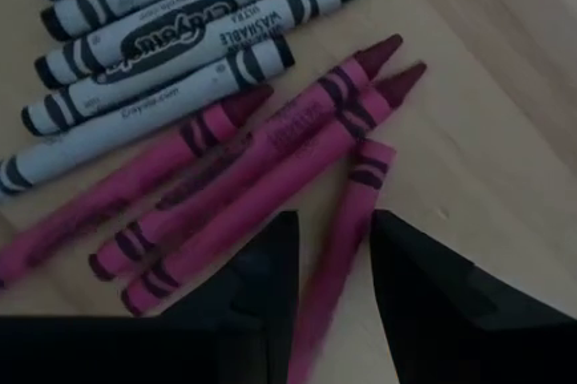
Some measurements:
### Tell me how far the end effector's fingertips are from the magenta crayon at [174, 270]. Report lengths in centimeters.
4.0cm

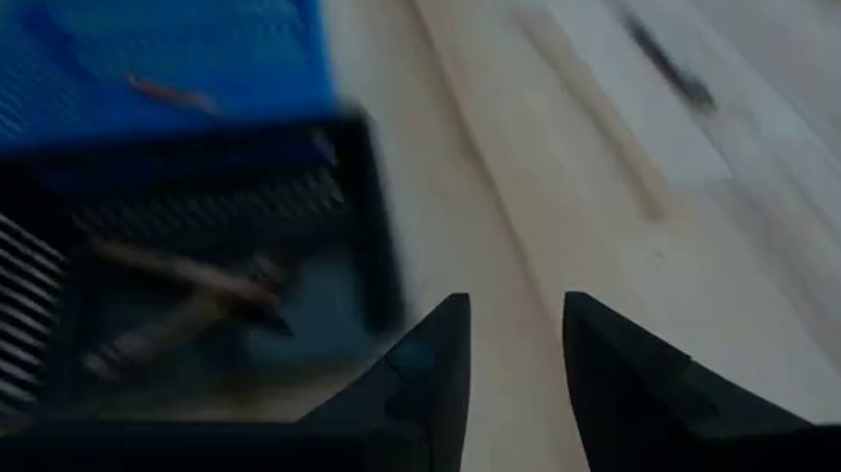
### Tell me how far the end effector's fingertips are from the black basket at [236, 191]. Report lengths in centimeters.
17.7cm

